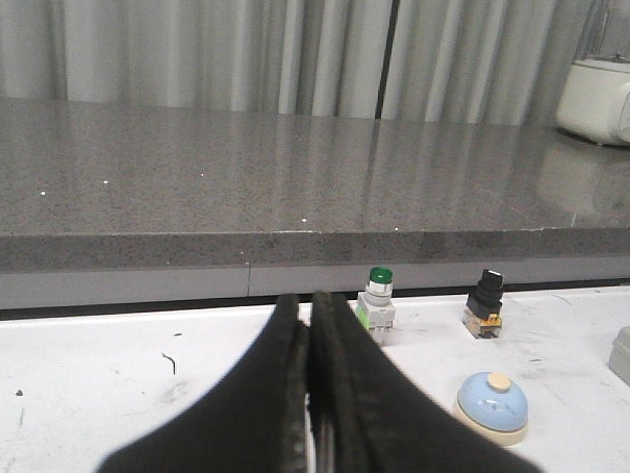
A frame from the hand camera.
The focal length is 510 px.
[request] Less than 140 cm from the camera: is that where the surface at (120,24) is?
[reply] Yes.
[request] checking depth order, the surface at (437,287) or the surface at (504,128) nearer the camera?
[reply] surface at (437,287)
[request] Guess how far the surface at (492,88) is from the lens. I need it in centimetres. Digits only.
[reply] 125.9
